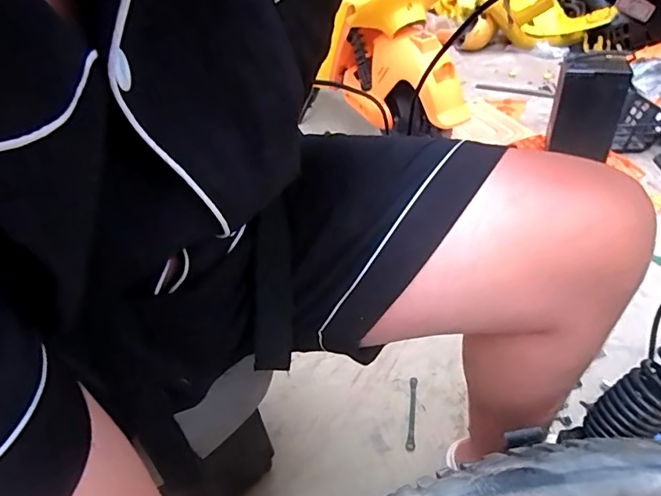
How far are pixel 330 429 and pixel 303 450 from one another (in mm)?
57

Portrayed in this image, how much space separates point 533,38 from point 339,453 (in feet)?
7.465

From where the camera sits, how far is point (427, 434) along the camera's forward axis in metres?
0.768

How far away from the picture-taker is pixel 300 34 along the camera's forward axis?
0.233 m

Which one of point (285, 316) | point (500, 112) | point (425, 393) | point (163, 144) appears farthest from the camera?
point (500, 112)

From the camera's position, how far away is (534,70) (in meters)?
2.110

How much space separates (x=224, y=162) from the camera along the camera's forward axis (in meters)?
0.225

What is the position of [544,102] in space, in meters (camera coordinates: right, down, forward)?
(0.798, -0.542, 1.729)

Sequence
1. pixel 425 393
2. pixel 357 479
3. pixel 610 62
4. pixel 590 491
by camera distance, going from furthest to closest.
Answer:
pixel 610 62, pixel 425 393, pixel 357 479, pixel 590 491

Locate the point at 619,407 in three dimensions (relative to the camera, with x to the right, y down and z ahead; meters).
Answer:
(0.252, 0.139, 0.403)

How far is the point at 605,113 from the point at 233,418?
1.144 meters

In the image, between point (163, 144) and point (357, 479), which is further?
point (357, 479)

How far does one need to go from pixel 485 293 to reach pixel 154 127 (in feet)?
0.910

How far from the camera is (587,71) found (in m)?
1.157

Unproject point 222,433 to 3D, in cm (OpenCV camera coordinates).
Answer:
(-10.5, 18.0, 45.1)

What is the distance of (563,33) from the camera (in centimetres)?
230.0

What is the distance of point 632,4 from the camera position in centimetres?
30.3

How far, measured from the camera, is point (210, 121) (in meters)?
0.214

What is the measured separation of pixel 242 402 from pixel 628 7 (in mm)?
455

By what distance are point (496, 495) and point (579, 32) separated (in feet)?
8.189

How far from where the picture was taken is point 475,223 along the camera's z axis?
34.8 centimetres

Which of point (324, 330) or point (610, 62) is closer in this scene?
point (324, 330)

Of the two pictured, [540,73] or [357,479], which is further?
[540,73]
